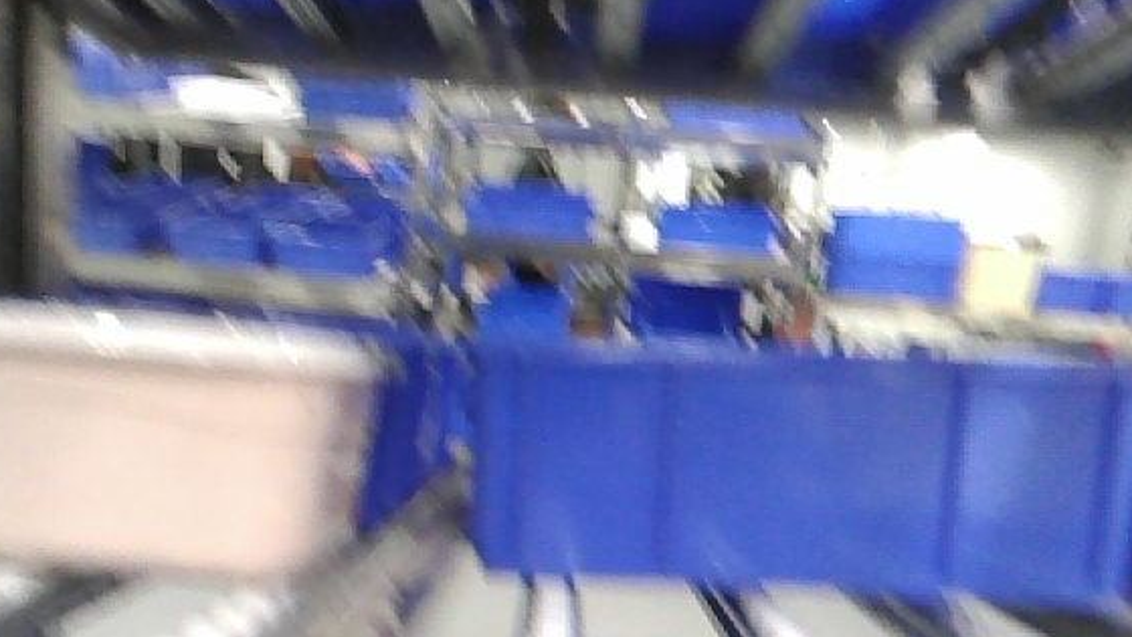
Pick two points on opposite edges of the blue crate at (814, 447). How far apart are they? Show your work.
True span: about 14.9 cm
Edge pixels: (807, 579), (819, 361)
Span in the image = sqrt((819 - 807)^2 + (579 - 361)^2) = 218 px
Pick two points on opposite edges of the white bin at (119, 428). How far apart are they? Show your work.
True span: about 14.5 cm
Edge pixels: (108, 566), (130, 314)
Span in the image = sqrt((130 - 108)^2 + (566 - 314)^2) = 253 px
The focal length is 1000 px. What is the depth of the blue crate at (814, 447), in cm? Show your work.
Distance = focal length * true span / span in the image = 1000 * 14.9 / 218 = 68.3 cm
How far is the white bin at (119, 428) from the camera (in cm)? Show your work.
Distance = focal length * true span / span in the image = 1000 * 14.5 / 253 = 57.3 cm
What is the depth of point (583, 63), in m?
1.020
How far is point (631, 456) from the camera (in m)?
0.676
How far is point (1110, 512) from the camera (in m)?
0.670
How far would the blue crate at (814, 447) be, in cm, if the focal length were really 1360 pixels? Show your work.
Distance = focal length * true span / span in the image = 1360 * 14.9 / 218 = 93.0 cm
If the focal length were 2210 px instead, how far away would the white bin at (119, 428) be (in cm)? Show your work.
Distance = focal length * true span / span in the image = 2210 * 14.5 / 253 = 126.7 cm
